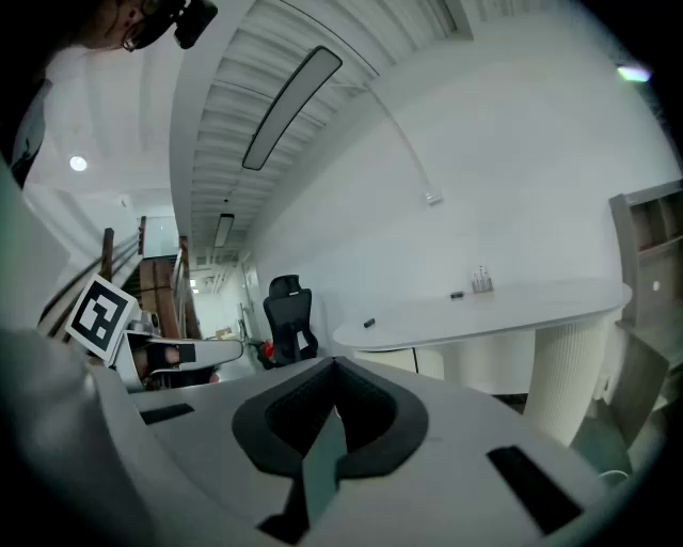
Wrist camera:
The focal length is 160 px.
Camera-to-point at 203,224 range? (in m) Tell me briefly. Answer: I'd estimate 2.21 m.
Can you tell if the point at 415,248 is closer to the camera than the point at 435,333? Answer: nope
How far away from the viewer does the point at 287,172 sit? (in m) Tell me briefly. Answer: Approximately 1.77 m.
i need the depth for the point at 259,287
(in m) Tell me briefly. Answer: That's 2.74 m.
i need the depth for the point at 274,153
(in m) Tell me briefly. Answer: Around 1.46 m.
How far is the point at 259,287 away from the point at 415,248? (in m) Tell me briefly. Answer: They're about 2.67 m apart.
Depth to the point at 301,331, please. (in m) Tell me briefly. Answer: It's roughly 1.36 m from the lens.
